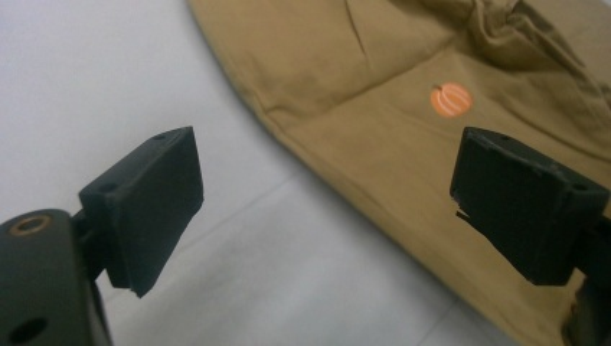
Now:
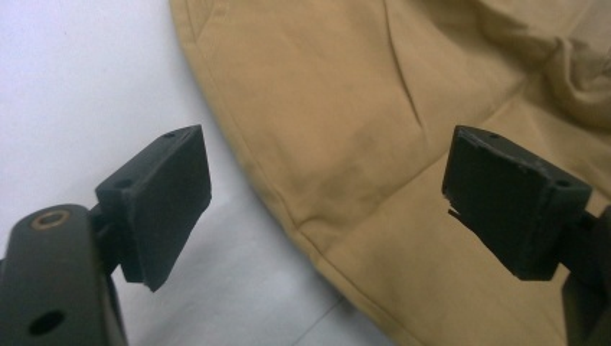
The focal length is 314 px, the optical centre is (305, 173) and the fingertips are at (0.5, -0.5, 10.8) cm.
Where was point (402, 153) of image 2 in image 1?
[350, 71]
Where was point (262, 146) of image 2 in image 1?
[244, 61]
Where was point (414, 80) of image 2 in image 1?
[362, 26]
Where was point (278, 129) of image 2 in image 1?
[256, 52]
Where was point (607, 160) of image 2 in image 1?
[517, 89]
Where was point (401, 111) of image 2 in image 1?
[350, 45]
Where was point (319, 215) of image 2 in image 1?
[282, 105]
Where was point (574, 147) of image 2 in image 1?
[492, 82]
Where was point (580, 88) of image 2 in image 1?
[491, 35]
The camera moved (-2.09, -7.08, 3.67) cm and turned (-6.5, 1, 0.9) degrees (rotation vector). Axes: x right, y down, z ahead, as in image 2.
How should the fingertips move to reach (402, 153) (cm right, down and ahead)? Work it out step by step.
In image 1: (350, 71)
Lens distortion: small
With the camera's turn undone = (350, 71) rotated by (6.5, -1, -0.9) degrees = (344, 30)
Disparity in y = 30 - 153 = -123 px
Pixels from centre = 30 - 173 = -143 px
Depth = (focal length × move down - pixels from centre × move ahead) / disparity = (314 × (-7.08) - (-143) × 3.67) / (-123) = (-2223.12 - (-524.81)) / (-123) = -1698.31 / (-123) = 13.8 cm
Right of the camera = (x - centre x) × depth / focal length = (402 - 305) × 13.8 / 314 = 4.3 cm
Down from the camera = (y - centre y) × depth / focal length = (153 - 173) × 13.8 / 314 = -0.9 cm
From the fingertips = (right, down, depth) - fingertips = (4.3, -0.9, 13.8) - (0.5, -0.5, 10.8) = (3.8, -0.4, 3.0) cm
Would closing now pinch that exact spot? no
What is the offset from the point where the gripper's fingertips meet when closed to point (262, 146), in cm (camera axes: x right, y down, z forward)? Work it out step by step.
In image 1: (244, 61)
Lens distortion: small
With the camera's turn undone = (244, 61) rotated by (6.5, -1, -0.9) degrees = (233, 20)
Disparity in y = 20 - 146 = -126 px
Pixels from centre = 20 - 173 = -153 px
Depth = (focal length × move down - pixels from centre × move ahead) / disparity = (314 × (-7.08) - (-153) × 3.67) / (-126) = (-2223.12 - (-561.51)) / (-126) = -1661.61 / (-126) = 13.2 cm
Right of the camera = (x - centre x) × depth / focal length = (262 - 305) × 13.2 / 314 = -1.8 cm
Down from the camera = (y - centre y) × depth / focal length = (146 - 173) × 13.2 / 314 = -1.1 cm
From the fingertips = (right, down, depth) - fingertips = (-1.8, -1.1, 13.2) - (0.5, -0.5, 10.8) = (-2.3, -0.6, 2.4) cm
Would closing now pinch that exact spot? no
